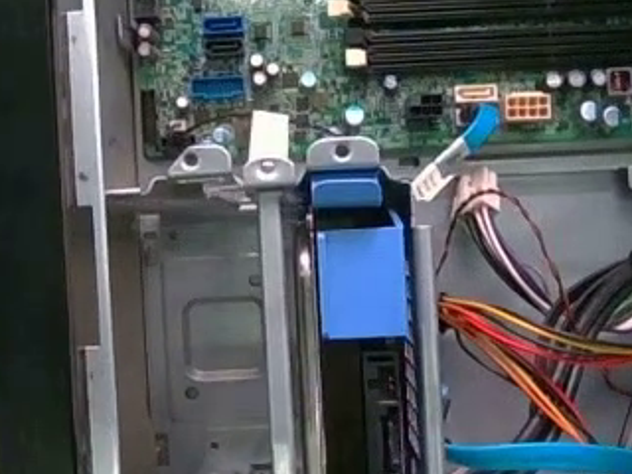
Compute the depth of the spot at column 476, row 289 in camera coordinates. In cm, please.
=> 33
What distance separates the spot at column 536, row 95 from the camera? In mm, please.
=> 315
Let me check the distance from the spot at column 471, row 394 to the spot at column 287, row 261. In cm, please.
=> 17
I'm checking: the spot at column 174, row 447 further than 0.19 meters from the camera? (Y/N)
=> Y.
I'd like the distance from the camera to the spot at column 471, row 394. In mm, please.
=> 335
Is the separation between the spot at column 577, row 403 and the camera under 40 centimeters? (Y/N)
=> Y.
